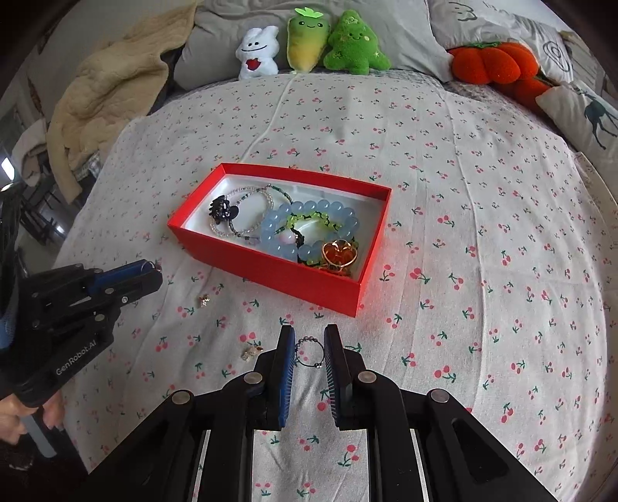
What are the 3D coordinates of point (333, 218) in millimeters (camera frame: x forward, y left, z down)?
(185, -18, -42)

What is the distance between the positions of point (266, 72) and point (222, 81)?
225 mm

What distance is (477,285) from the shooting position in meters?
0.17

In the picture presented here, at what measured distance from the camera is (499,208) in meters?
0.21

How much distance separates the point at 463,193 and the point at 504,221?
6.0cm

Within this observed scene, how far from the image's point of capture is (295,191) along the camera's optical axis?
205 mm

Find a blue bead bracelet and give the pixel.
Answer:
(309, 228)

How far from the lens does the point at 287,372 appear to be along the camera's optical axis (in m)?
0.08

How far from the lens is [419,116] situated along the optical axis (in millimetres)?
288

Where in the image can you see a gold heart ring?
[340,253]

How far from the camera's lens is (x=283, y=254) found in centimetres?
17.2

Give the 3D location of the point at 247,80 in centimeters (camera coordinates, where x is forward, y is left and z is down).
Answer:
(38.0, 13.6, -41.4)

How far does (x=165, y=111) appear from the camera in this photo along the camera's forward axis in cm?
40.9

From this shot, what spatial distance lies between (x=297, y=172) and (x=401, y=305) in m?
0.14

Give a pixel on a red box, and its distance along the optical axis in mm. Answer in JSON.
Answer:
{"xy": [270, 266], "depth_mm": 163}

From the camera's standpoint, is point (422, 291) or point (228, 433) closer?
point (228, 433)

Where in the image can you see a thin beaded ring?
(309, 353)

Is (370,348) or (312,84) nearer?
(370,348)

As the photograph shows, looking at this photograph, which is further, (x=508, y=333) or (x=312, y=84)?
(x=312, y=84)

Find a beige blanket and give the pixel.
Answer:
[104,89]

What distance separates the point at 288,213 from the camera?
0.19 m

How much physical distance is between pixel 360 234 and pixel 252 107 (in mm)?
354
